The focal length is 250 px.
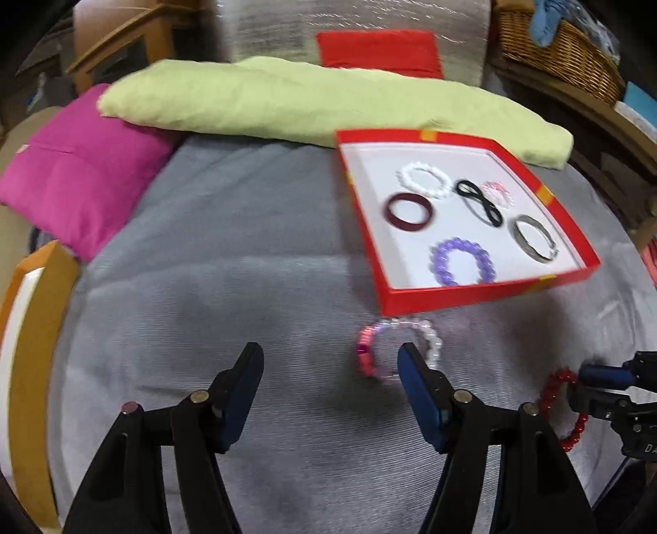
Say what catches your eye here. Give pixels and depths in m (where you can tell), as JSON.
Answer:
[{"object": "magenta pillow", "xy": [82, 164]}, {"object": "wicker basket", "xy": [563, 45]}, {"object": "yellow-green cushion", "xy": [312, 103], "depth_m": 0.267}, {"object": "orange box lid", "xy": [33, 357]}]

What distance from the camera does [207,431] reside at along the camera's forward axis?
6.2cm

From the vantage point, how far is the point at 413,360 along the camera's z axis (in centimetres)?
9.7

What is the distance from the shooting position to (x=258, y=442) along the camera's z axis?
11.7cm

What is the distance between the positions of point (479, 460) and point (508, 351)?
13.0cm

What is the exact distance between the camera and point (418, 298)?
147 millimetres

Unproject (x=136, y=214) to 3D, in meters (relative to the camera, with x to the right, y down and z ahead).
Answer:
(-0.254, -0.089, 0.255)

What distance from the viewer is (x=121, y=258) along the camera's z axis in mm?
209

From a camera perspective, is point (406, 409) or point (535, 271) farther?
point (535, 271)

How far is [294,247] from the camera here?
0.670 ft

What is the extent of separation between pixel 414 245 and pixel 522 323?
111 mm

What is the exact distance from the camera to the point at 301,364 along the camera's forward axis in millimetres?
146

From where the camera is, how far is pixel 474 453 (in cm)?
4.7

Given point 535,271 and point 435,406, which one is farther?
point 535,271

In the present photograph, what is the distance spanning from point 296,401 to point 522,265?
0.218 m

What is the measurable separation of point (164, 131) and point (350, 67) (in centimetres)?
62.0

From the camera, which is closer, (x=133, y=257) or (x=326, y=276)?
(x=326, y=276)

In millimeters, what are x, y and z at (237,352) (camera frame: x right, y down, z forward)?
(-59, 45, 151)
